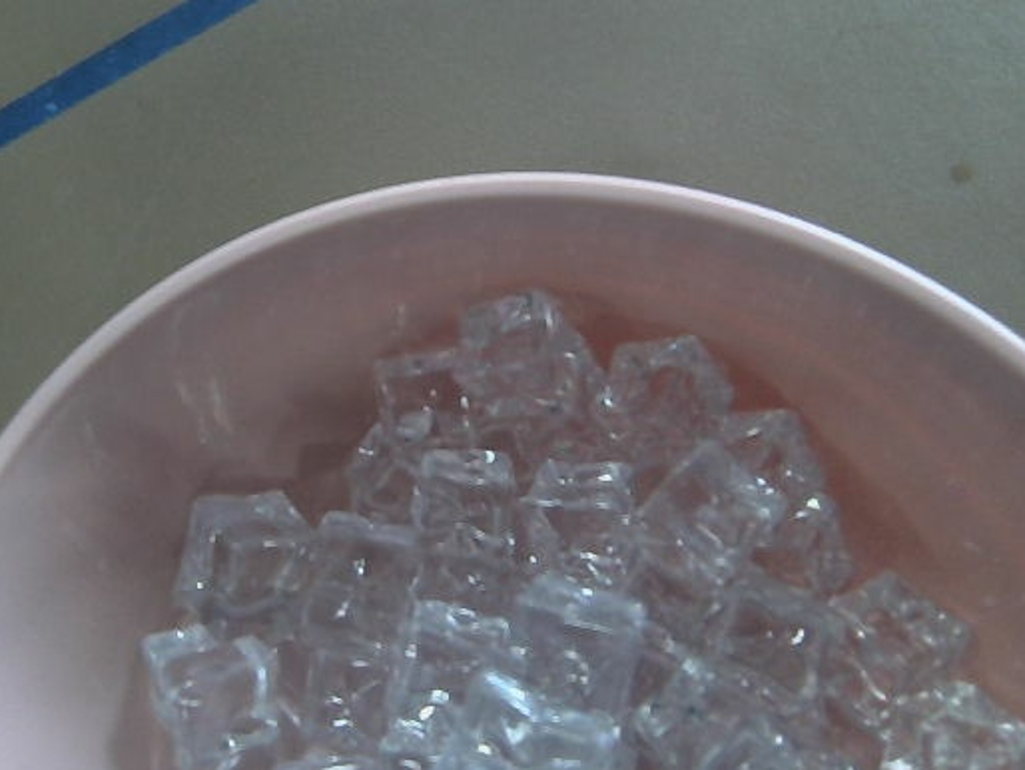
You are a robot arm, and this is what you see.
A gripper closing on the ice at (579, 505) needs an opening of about 20 mm.
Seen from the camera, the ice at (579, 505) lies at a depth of 183 mm.
